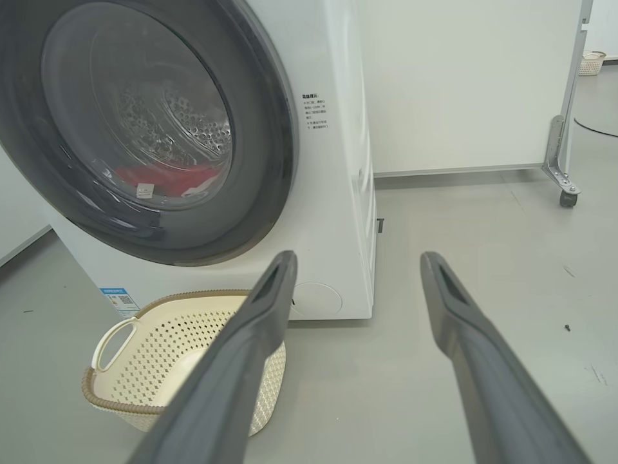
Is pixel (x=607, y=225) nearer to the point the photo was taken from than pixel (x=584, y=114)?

yes

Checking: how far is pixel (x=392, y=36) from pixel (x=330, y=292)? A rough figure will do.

26 in

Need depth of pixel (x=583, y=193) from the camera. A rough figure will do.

32 in

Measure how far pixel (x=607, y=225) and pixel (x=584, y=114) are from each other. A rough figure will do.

35 in

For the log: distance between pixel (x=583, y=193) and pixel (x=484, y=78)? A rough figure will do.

17 in

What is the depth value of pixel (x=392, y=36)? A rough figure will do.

31 in

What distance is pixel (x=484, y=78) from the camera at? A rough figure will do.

31 in

